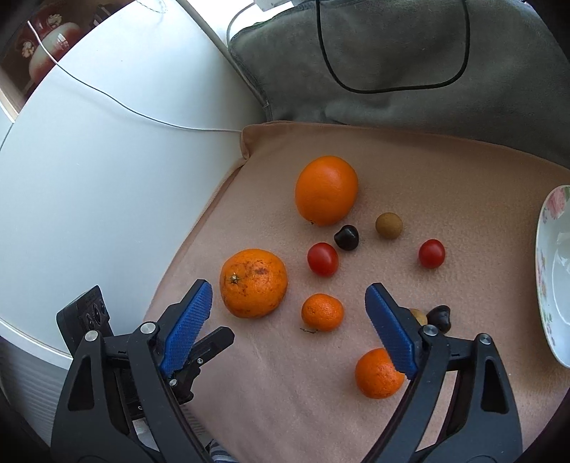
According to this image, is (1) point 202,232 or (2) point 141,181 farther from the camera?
(1) point 202,232

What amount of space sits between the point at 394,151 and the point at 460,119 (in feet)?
0.322

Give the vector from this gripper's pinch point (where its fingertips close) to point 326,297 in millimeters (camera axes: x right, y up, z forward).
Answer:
(32, -23, 44)

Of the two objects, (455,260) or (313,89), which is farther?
(313,89)

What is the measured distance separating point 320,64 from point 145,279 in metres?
0.423

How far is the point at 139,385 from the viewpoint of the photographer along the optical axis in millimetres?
40

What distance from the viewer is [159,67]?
22.6 centimetres

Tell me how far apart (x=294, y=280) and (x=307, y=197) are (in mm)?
88

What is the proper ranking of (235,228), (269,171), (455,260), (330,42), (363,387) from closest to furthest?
(363,387), (455,260), (330,42), (235,228), (269,171)

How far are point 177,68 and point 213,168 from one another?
7.49 inches

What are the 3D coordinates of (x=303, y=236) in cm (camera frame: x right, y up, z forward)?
(2.0, -1.2, 24.9)

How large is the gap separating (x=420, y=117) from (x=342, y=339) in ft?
0.812

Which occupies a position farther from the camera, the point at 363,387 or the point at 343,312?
the point at 343,312

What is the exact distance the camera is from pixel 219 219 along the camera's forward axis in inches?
13.53

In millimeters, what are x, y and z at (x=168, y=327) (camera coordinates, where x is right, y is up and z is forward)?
(-46, -40, 70)

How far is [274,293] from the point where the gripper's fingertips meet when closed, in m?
0.072

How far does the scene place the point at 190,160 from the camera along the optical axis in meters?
0.324

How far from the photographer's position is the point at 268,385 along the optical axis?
172 mm

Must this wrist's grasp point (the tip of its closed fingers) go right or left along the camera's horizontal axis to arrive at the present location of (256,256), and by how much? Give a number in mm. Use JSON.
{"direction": "left", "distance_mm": 30}

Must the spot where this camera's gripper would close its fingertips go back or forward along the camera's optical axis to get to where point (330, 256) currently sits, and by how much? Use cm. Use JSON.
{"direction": "forward", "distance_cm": 7.0}

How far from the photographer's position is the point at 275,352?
190mm

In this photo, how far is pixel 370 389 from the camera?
4.28 inches

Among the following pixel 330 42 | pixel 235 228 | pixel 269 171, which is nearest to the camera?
pixel 330 42

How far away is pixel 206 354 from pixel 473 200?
0.286m

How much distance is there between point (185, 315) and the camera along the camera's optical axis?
0.080 metres

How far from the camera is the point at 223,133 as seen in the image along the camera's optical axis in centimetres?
35.2

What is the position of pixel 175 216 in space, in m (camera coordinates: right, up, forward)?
(-0.185, 0.015, 0.333)
